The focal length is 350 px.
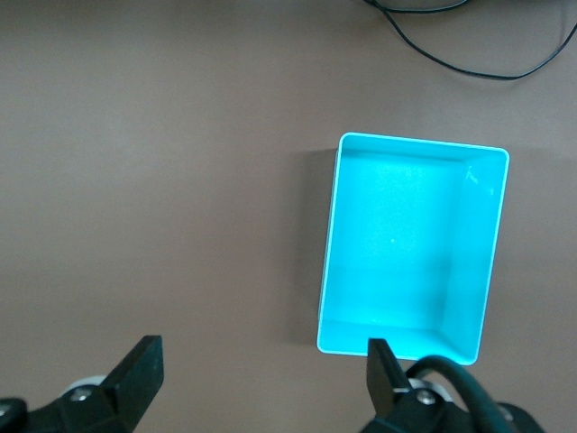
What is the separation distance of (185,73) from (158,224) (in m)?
0.25

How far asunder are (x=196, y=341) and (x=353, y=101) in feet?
1.62

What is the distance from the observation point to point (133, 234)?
0.59m

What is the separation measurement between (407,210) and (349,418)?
0.39m

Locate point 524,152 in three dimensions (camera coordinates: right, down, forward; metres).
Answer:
(0.393, -0.111, 0.581)

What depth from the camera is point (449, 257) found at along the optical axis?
598 millimetres

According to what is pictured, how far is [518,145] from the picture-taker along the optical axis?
580mm

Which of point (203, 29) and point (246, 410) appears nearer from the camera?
point (203, 29)

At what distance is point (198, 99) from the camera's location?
57.3 centimetres

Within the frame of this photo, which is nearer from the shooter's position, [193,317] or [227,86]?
[227,86]

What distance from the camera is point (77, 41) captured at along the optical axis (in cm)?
56.4

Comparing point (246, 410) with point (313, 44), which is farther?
point (246, 410)

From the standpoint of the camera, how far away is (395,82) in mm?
570

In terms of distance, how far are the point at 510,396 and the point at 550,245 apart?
0.28 m

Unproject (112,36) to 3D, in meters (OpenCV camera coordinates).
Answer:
(-0.291, -0.296, 0.563)

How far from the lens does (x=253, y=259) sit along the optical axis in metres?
0.60

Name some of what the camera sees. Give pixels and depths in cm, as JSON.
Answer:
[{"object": "box", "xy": [326, 262], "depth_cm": 50.1}]

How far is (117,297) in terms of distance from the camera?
0.61 m
